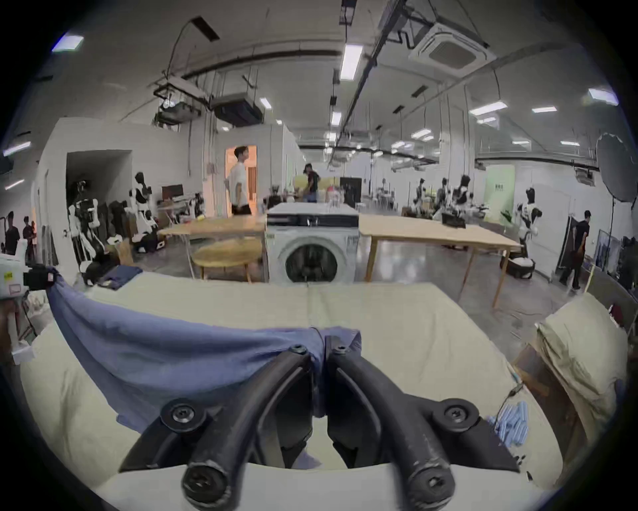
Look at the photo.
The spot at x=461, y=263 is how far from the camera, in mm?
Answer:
2639mm
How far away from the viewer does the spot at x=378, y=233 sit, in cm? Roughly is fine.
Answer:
114cm
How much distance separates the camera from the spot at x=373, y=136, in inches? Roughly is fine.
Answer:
256in
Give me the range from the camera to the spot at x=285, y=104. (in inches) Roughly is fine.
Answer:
225in
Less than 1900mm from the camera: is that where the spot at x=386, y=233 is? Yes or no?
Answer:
yes
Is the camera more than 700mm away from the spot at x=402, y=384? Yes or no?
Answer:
no
